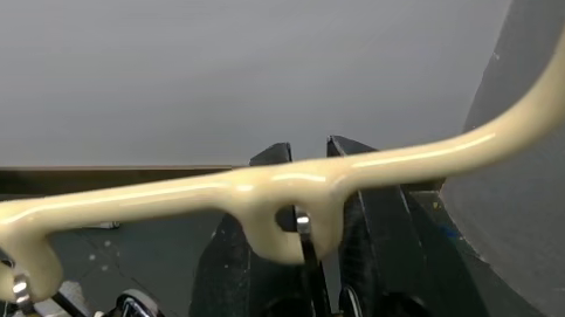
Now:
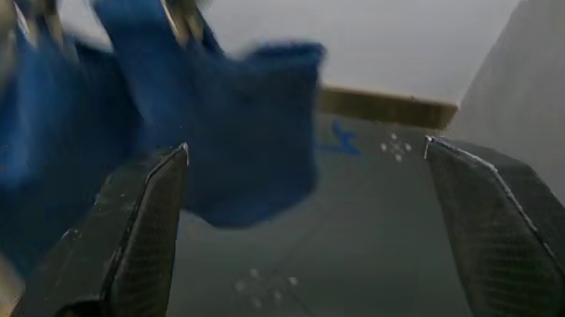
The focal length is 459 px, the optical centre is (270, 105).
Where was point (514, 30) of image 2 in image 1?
[490, 89]
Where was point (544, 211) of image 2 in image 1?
on the gripper
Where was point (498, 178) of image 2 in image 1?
on the gripper
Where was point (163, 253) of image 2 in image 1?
on the gripper
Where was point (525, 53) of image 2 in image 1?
[507, 110]
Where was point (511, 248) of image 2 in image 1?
on the gripper
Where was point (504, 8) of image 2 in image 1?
[477, 69]
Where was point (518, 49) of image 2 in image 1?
[499, 107]
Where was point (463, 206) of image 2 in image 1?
on the gripper
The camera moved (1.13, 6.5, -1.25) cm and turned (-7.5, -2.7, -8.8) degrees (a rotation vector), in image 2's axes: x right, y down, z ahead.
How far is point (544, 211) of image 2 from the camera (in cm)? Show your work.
Same point in image 1: it moves with the camera, so can't triangulate
Depth by eye: about 7.0 cm
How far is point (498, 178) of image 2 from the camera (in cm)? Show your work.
Same point in image 1: it moves with the camera, so can't triangulate
Depth by eye: about 7.7 cm
